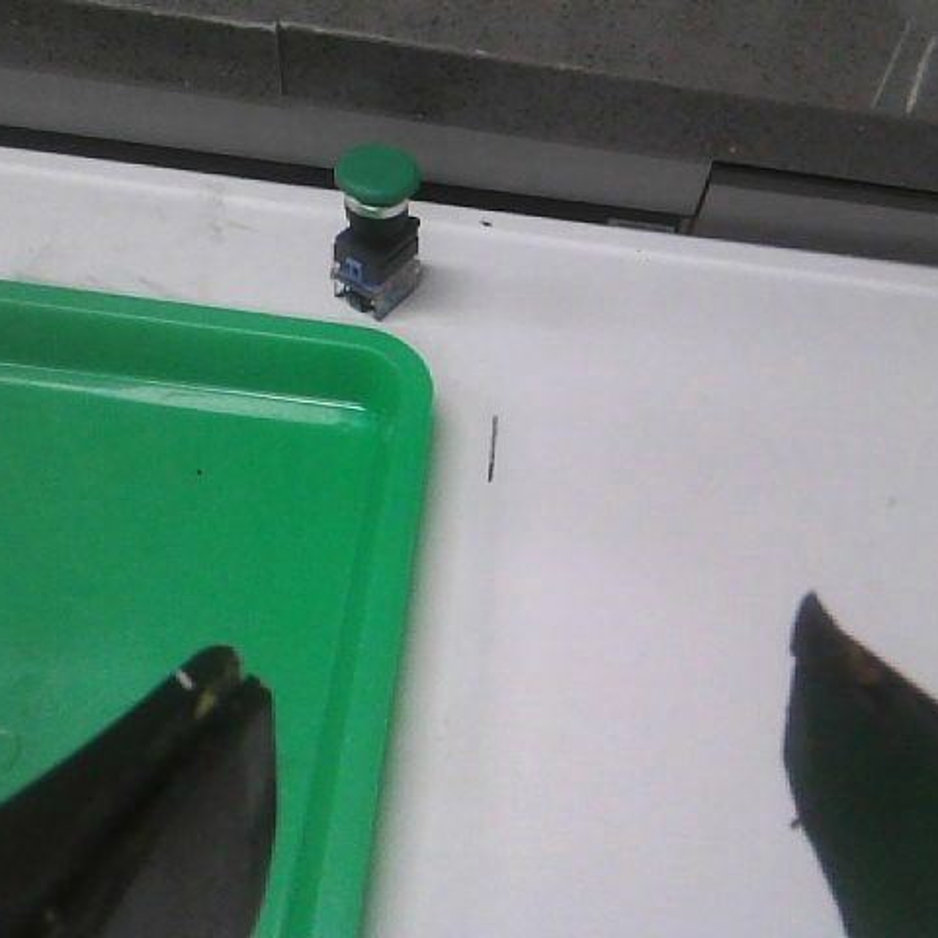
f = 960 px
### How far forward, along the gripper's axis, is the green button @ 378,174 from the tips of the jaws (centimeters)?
34.6 cm or so.

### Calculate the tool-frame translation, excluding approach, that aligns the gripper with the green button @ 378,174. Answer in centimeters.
Move 6.2 cm to the left and 3.3 cm up.

